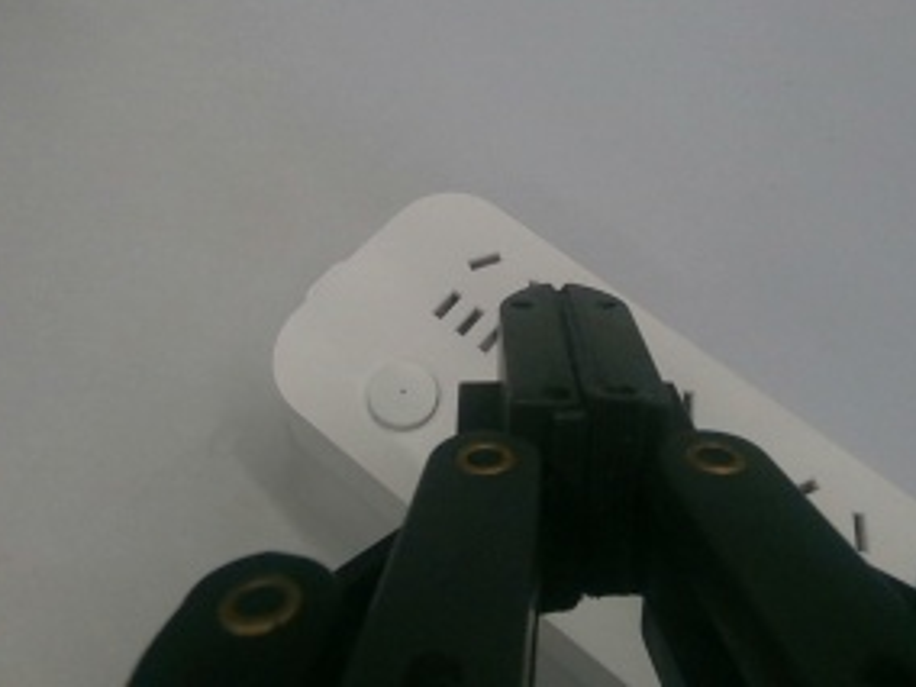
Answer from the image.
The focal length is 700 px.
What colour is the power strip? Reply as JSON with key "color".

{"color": "white"}

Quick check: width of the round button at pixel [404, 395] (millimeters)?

About 14 mm.

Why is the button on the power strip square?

The button isn't square; it's round.

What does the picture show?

A dark robotic gripper with closed jaws is held over a power strip with a button and socket slots, lying on a plain pale surface.

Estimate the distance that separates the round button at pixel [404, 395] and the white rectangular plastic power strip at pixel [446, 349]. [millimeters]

Close to 14 mm.

